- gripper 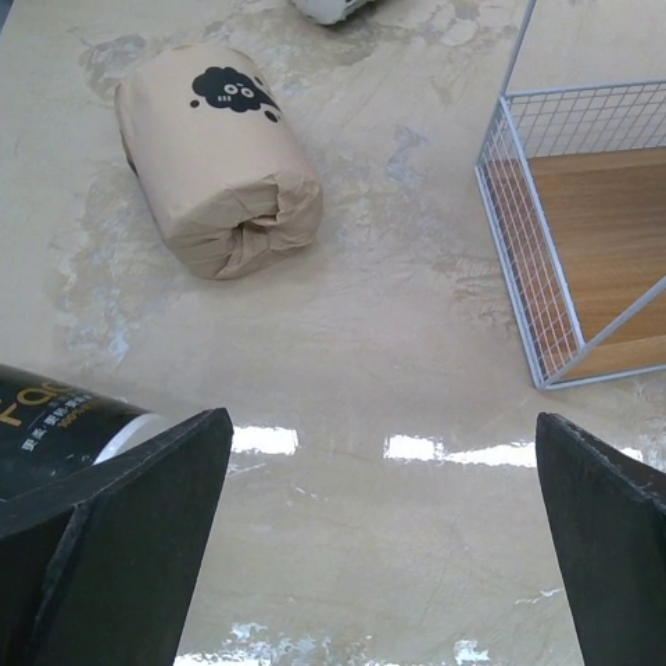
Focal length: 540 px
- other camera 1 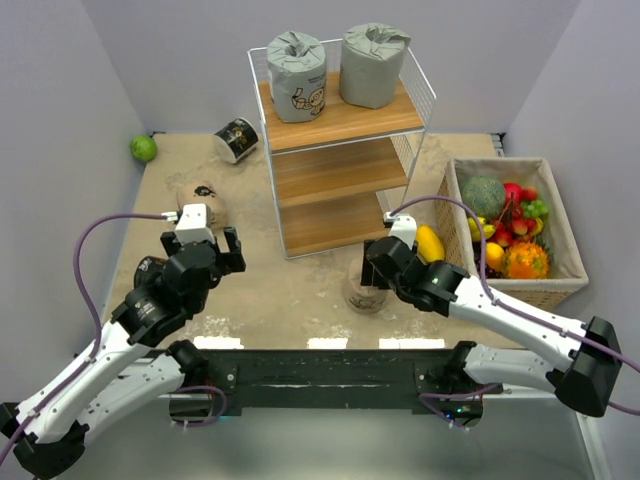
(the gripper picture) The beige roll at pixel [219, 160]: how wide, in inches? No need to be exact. Width-wise, the beige roll at pixel [219, 160] comes in at 4 inches.
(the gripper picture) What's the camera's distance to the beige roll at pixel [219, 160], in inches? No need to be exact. The z-distance from the camera to the beige roll at pixel [219, 160] is 12 inches.
